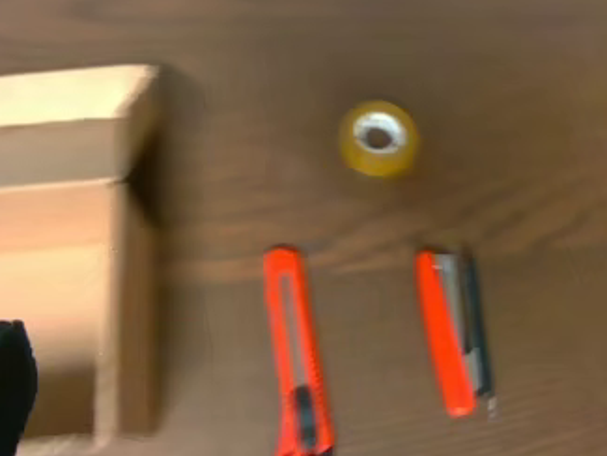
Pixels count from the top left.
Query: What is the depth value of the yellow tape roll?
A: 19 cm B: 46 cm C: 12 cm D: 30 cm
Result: B
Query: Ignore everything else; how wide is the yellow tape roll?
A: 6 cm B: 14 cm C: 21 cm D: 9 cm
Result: A
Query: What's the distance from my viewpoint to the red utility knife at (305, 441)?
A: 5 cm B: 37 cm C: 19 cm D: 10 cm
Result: B
